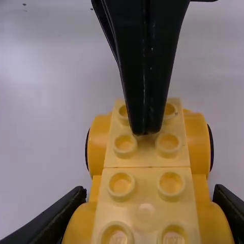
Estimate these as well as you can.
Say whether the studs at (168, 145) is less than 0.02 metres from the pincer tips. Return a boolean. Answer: False
